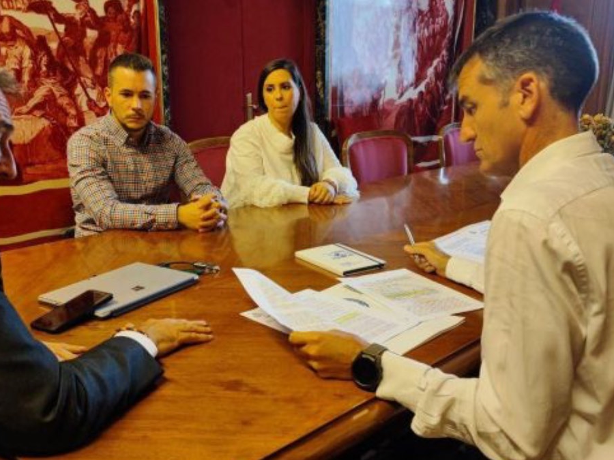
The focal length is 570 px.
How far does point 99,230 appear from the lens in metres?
2.14

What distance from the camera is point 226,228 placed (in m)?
1.92

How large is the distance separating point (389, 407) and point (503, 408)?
0.20 m

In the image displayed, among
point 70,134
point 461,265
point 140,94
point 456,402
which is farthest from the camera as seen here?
point 70,134

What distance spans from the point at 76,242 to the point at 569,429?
144 cm

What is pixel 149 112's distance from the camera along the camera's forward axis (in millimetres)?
2257

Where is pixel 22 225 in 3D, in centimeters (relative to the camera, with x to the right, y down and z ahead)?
(-144, -2, 289)

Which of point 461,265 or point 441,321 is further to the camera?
point 461,265

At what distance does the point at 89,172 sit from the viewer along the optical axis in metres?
2.10

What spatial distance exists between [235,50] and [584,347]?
329cm

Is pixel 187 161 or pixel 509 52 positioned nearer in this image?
pixel 509 52

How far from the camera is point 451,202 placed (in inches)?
89.9

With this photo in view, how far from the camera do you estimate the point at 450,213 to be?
212 cm

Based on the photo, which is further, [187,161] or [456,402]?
[187,161]

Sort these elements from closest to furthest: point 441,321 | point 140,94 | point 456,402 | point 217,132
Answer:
1. point 456,402
2. point 441,321
3. point 140,94
4. point 217,132

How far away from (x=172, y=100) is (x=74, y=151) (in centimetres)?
147

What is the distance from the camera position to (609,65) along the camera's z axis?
17.0 feet

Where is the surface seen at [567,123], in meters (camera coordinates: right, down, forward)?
(0.42, -0.17, 0.92)

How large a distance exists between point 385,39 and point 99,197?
3.09 m

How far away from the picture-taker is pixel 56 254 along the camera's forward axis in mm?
1630

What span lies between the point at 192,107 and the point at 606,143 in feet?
7.79

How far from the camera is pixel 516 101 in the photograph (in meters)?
0.92

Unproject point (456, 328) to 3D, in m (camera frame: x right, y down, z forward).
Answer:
(0.32, 0.21, 1.20)
